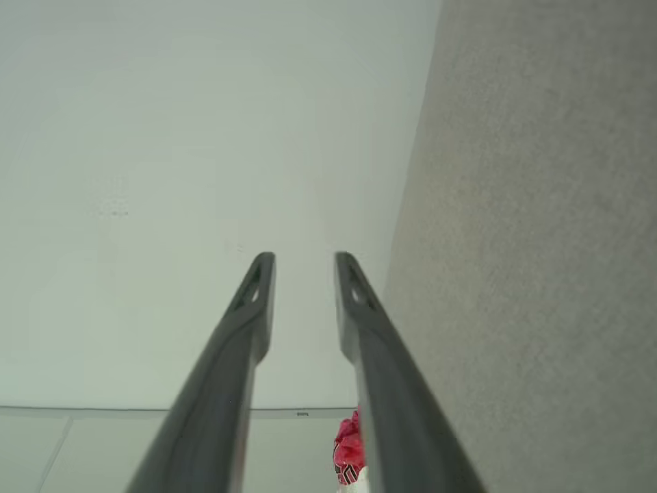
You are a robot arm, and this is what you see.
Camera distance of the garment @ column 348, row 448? 0.599 metres.
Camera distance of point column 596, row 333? 0.147 metres.
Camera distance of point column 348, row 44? 0.503 metres.
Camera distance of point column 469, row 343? 0.240 metres.
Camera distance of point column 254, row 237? 0.689 metres.
